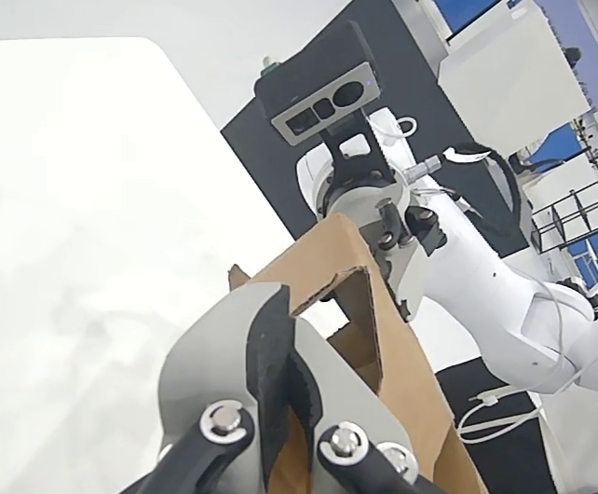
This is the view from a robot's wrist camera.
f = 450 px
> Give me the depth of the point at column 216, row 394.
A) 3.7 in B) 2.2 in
A
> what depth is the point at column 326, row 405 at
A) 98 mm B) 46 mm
A
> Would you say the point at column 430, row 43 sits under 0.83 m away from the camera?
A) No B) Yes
A
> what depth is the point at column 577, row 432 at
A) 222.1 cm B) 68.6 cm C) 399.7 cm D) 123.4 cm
B
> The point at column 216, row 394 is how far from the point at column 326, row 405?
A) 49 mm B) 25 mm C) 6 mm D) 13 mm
B
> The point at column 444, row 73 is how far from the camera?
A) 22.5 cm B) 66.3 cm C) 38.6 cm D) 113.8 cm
D
